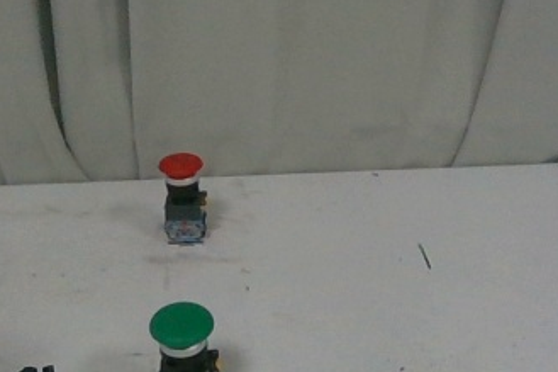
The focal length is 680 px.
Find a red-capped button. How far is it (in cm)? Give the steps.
Location: (178, 167)
Opposite edges: (160, 166), (202, 166)
Apparent size = 202 - 160 = 42 px
Physical size: about 3.7 cm
Distance = focal length * physical size / apparent size = 680 * 3.7 / 42 = 59.9 cm
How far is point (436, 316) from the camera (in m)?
0.514
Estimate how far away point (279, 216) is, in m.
0.648
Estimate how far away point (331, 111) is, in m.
0.669
